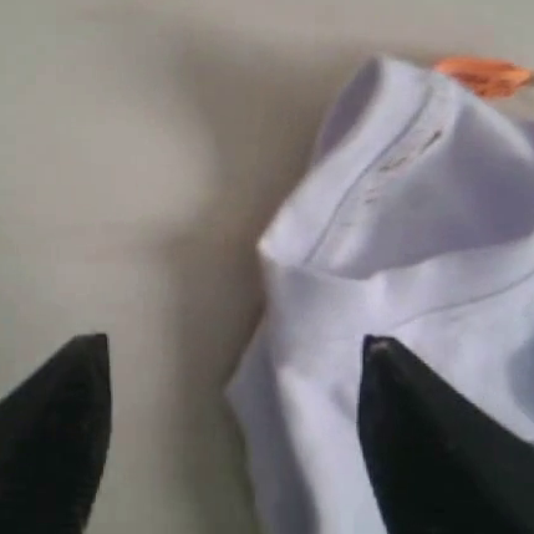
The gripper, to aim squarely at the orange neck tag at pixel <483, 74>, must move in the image up.
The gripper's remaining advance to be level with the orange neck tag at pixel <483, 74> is 10.4 cm.
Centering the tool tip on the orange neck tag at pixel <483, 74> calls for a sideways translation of 8.0 cm to the right.
